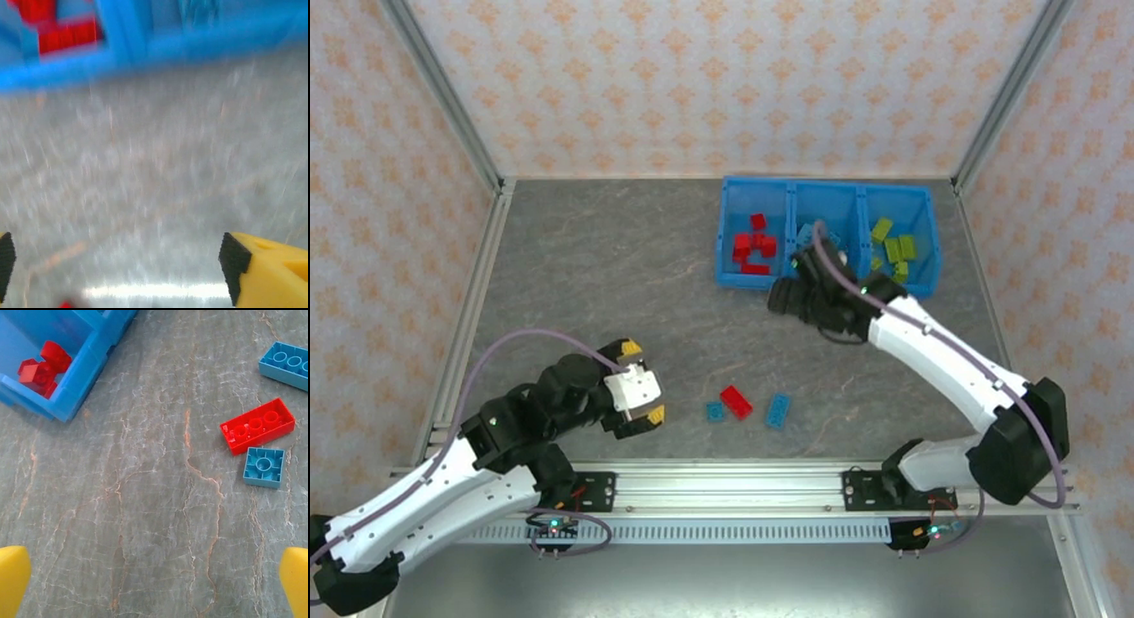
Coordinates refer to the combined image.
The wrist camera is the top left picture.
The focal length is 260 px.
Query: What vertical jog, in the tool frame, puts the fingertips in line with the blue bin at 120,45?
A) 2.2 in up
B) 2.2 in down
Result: A) 2.2 in up
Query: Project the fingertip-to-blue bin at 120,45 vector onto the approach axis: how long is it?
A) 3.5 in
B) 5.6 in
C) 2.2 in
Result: B) 5.6 in
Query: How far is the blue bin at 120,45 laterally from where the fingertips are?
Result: 0.1 in to the right.
